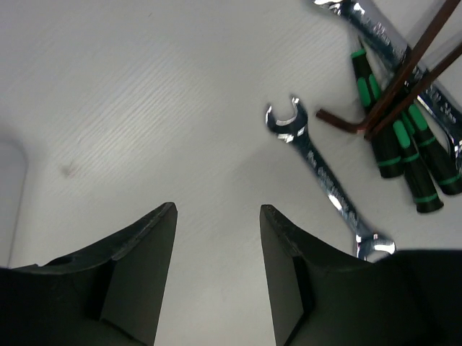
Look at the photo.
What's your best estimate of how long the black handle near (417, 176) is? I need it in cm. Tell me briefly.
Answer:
7cm end to end.
